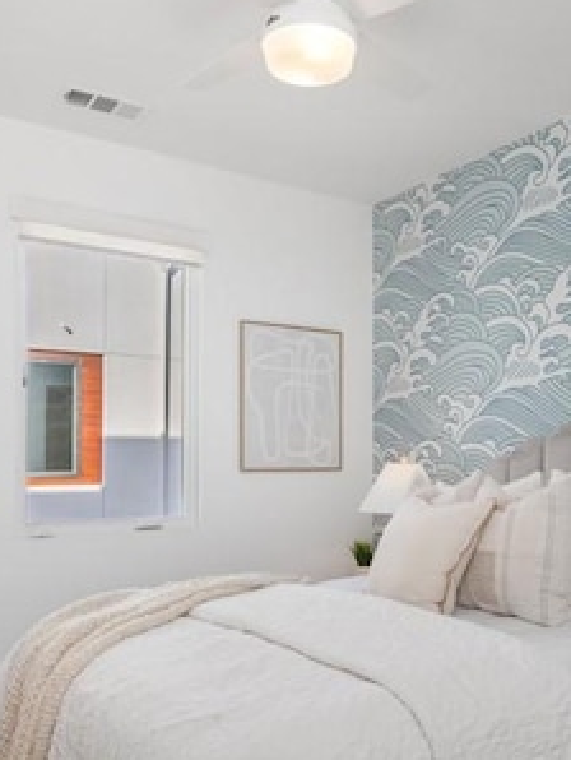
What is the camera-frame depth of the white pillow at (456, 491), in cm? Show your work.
Opposite edges: (416, 496), (494, 478)
Real span parallel to the image plane ≈ 28.2 cm
Apparent span = √((494 - 416)² + (496 - 478)²) = 80 px
Focal length ≈ 750 px
Depth = focal length × real span / apparent span = 750 × 28.2 / 80 = 264.4 cm
